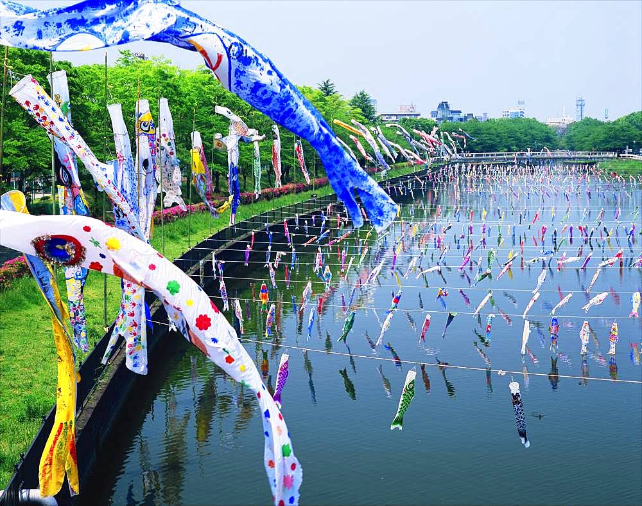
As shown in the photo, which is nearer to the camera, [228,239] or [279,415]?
[279,415]

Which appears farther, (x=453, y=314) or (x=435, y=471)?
(x=453, y=314)

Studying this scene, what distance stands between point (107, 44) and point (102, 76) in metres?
58.8

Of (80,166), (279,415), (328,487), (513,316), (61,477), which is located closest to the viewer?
(279,415)

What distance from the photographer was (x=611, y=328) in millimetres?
34312

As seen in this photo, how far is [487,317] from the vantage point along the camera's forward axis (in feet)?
127

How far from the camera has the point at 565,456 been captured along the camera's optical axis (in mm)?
24156

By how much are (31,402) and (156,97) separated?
4228 centimetres

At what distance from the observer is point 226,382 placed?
3055cm

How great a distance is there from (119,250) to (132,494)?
1278cm

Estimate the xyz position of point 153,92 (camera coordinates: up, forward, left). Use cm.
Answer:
(1185, 6172, 1245)

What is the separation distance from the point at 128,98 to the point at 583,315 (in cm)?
3746

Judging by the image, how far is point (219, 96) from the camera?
74.4m

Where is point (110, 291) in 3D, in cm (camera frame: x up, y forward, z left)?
(-177, 3825, 966)

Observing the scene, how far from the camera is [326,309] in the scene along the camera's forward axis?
41.6m

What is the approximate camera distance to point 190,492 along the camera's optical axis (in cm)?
2189

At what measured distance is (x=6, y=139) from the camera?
43.2 metres

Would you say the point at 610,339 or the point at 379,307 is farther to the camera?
the point at 379,307

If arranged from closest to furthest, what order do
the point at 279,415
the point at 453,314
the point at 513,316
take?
the point at 279,415 < the point at 453,314 < the point at 513,316

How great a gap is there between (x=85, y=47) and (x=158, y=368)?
24980 millimetres

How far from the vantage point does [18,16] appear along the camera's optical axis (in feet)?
30.2

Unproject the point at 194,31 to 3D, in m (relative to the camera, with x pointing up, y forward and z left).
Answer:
(2.28, 8.56, 1.30)

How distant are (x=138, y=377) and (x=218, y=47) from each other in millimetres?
23413
